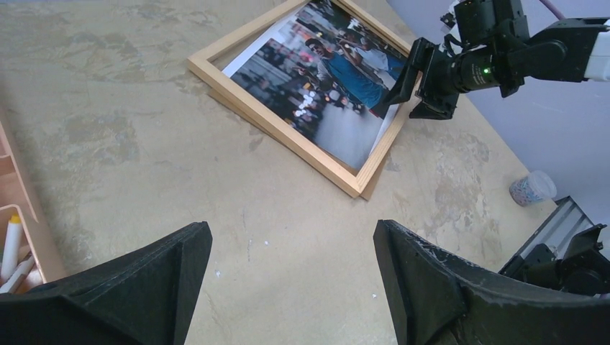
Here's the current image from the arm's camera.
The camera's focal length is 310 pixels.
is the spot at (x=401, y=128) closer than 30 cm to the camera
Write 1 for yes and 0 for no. 0
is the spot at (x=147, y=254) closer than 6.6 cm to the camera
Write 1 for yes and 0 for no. 0
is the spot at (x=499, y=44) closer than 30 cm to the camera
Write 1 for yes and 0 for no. 0
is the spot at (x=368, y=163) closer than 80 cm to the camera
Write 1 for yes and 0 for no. 1
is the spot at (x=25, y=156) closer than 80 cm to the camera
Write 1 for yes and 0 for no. 1
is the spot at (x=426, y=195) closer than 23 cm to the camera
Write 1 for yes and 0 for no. 0
